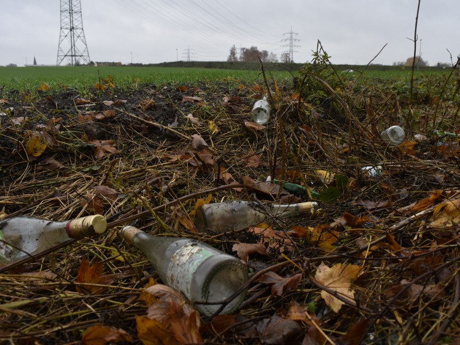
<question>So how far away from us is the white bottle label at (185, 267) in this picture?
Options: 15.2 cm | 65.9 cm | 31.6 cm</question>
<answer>65.9 cm</answer>
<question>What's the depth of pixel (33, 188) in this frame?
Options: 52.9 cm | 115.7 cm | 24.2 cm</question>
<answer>115.7 cm</answer>
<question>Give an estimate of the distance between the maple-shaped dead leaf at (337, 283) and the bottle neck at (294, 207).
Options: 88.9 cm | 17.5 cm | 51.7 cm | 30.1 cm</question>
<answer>30.1 cm</answer>
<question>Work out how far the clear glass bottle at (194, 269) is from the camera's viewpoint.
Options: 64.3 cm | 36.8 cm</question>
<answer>64.3 cm</answer>
